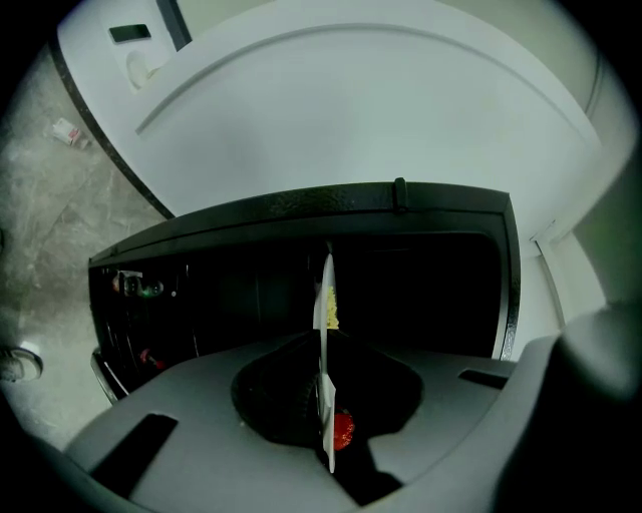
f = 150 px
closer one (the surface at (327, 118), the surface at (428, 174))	surface at (327, 118)
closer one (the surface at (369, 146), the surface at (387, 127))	surface at (387, 127)
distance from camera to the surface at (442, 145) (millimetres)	339
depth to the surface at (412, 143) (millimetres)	356
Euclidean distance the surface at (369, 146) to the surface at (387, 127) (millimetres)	76
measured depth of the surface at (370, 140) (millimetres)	369
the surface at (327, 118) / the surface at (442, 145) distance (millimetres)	363
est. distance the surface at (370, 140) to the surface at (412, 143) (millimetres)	131
